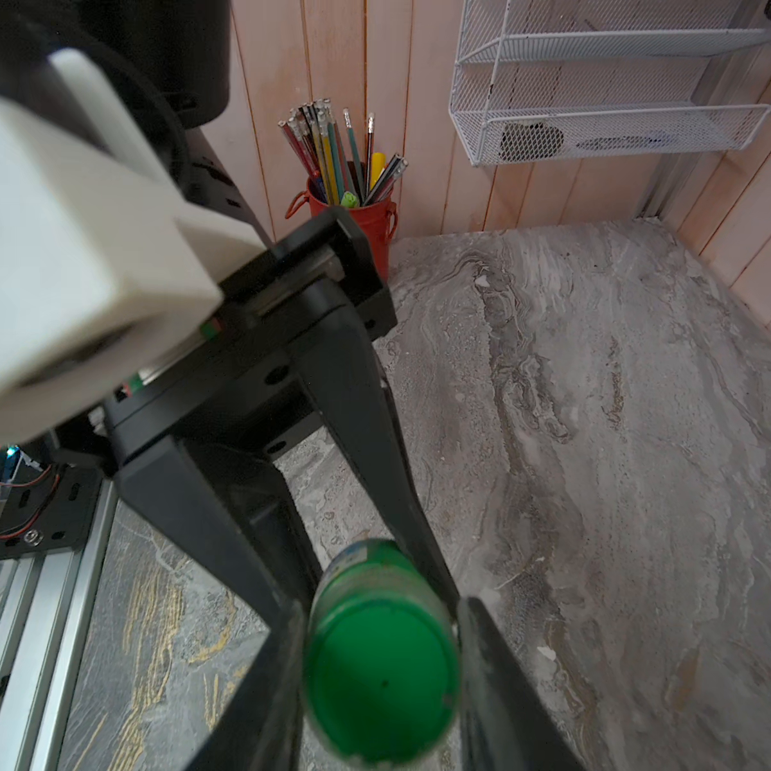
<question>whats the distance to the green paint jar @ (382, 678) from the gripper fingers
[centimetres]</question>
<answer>1.4</answer>
